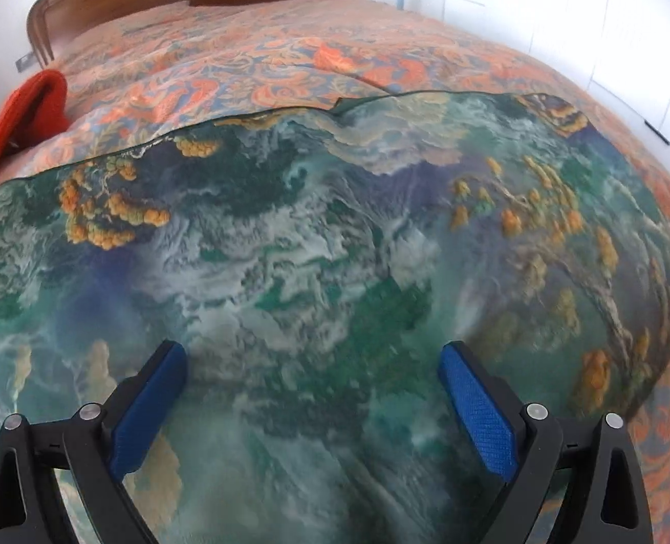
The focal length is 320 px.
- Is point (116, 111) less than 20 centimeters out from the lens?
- no
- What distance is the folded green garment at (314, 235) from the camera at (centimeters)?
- 12.5 centimeters
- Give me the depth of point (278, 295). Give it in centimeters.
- 11.2 centimeters
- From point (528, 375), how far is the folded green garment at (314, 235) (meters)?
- 0.103 meters
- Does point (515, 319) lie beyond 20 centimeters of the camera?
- no
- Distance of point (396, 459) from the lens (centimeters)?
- 8.6 centimeters
